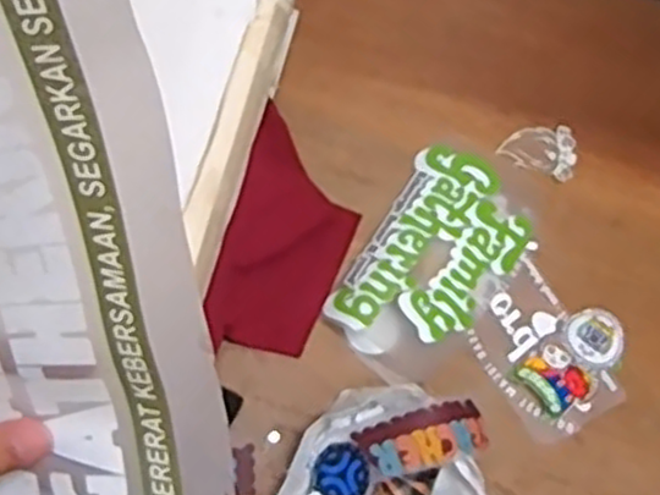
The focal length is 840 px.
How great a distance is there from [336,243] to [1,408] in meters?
0.561

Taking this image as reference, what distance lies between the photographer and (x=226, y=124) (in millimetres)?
705

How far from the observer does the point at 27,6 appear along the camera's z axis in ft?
0.779

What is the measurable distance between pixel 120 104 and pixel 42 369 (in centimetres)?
11.6

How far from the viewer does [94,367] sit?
31.2cm

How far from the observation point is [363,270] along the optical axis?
857mm

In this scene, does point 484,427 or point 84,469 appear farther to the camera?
point 484,427

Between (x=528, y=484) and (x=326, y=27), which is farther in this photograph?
(x=326, y=27)

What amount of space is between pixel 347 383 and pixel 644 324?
30.4cm

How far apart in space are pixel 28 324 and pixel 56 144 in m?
0.077

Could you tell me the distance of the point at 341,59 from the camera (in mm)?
966

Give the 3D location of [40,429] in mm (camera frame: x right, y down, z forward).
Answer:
(-117, 73, 327)

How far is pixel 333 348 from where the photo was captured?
84.2 centimetres

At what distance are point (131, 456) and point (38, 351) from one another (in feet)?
0.184

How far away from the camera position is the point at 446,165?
91.2cm

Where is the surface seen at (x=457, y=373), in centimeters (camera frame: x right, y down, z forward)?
(12.0, 12.2, 85.4)

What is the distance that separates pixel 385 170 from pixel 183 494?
0.630 m

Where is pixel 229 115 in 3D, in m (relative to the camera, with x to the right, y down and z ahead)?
(-0.089, -0.114, 0.708)

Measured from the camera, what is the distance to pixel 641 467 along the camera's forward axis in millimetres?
848

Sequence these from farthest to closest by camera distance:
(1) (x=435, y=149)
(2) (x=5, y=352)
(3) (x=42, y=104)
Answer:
1. (1) (x=435, y=149)
2. (2) (x=5, y=352)
3. (3) (x=42, y=104)

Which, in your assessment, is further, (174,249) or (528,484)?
(528,484)

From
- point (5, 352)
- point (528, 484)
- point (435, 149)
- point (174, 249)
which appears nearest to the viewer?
point (174, 249)

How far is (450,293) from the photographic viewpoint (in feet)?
2.809
